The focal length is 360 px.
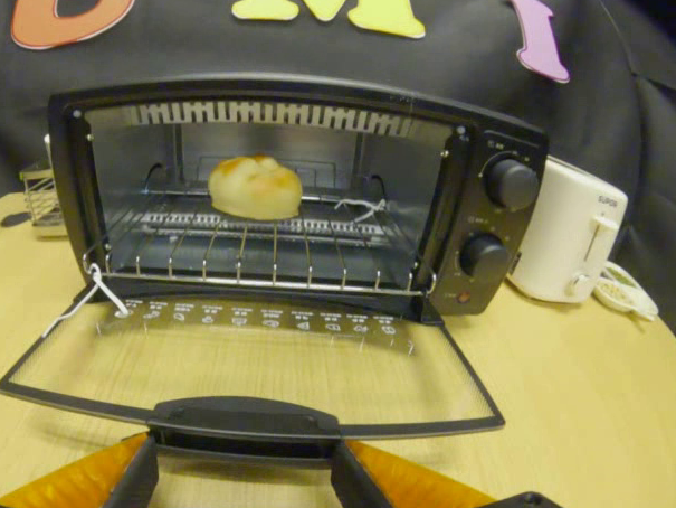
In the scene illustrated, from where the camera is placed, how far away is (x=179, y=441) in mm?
116

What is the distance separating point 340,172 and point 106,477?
39.9 centimetres

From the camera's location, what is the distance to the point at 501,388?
0.221 meters

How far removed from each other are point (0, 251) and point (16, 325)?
0.190 m

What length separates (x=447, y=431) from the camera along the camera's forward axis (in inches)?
5.48

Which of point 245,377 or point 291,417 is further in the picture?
point 245,377

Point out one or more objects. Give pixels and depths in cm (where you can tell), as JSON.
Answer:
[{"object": "toaster oven", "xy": [294, 198], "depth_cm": 25.9}, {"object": "door handle", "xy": [245, 422], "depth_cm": 12.2}, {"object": "rack", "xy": [259, 246]}]

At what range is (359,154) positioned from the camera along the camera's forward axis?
396 mm

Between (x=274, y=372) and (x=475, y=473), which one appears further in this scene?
(x=274, y=372)

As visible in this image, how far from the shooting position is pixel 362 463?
0.359 feet

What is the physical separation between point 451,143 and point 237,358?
207 mm

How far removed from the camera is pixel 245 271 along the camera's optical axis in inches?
10.13

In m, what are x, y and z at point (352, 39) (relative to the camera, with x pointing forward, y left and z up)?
(0.521, -0.057, 0.431)

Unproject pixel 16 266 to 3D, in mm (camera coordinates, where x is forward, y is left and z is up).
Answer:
(253, 316, -2)

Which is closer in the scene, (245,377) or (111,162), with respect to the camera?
(245,377)

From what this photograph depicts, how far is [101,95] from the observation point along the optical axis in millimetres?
159

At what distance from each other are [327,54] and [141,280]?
1.730 feet

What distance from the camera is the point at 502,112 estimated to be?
0.621 metres
